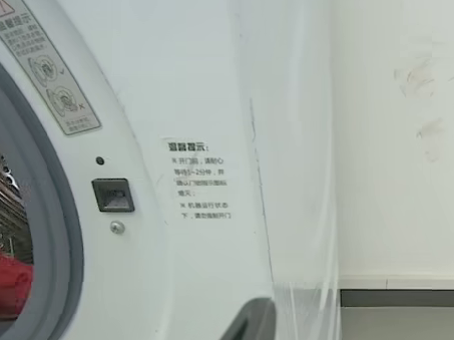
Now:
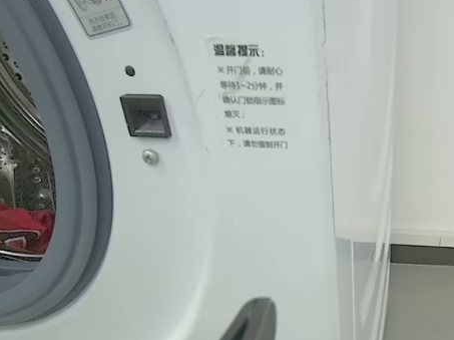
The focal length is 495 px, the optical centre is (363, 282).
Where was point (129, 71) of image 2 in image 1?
[99, 161]
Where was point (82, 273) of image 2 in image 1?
[54, 328]
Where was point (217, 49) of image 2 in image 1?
[171, 146]
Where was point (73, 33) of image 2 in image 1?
[52, 132]
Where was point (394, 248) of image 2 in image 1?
[343, 292]
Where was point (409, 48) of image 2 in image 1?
[346, 115]
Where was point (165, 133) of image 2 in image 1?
[129, 208]
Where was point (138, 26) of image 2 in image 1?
[107, 127]
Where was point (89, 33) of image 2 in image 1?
[66, 132]
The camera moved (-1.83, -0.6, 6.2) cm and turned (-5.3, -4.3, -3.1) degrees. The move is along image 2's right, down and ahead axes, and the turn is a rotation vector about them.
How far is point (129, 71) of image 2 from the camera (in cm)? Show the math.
In image 1: (99, 161)
Lens distortion: small
With the camera's turn undone = (99, 161) rotated by (5.3, 4.3, 3.1) degrees = (146, 103)
Disparity in y = 103 - 71 = 32 px
Pixels from centre = 103 - 282 = -179 px
Depth = (focal length × move down - pixels from centre × move ahead) / disparity = (495 × (-0.6) - (-179) × 6.2) / 32 = (-297 - (-1109.8)) / 32 = 812.8 / 32 = 25.4 cm
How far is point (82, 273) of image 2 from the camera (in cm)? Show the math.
In image 1: (54, 328)
Lens distortion: small
With the camera's turn undone = (54, 328) rotated by (5.3, 4.3, 3.1) degrees = (103, 266)
Disparity in x = 103 - 82 = 21 px
Pixels from centre = 103 - 363 = -260 px
Depth = (focal length × move right - pixels from centre × move ahead) / disparity = (495 × (-1.83) - (-260) × 6.2) / 21 = (-905.85 - (-1612)) / 21 = 706.15 / 21 = 33.6 cm
